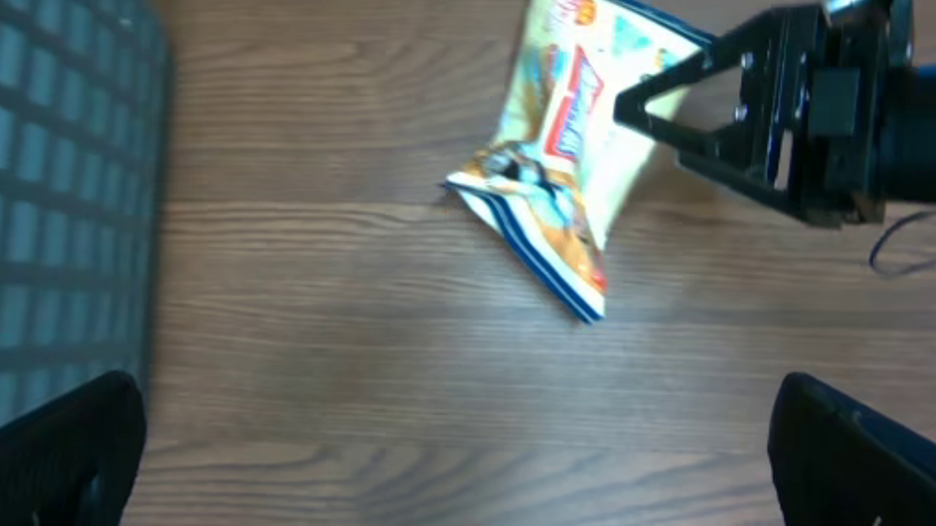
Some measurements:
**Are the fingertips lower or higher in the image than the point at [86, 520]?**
Higher.

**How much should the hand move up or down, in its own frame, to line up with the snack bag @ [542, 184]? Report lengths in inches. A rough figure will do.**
3 in down.

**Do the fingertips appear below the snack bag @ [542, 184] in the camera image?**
Yep.

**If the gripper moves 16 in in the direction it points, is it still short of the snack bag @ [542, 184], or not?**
Nope.

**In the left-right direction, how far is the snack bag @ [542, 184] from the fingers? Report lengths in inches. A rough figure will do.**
2 in right.

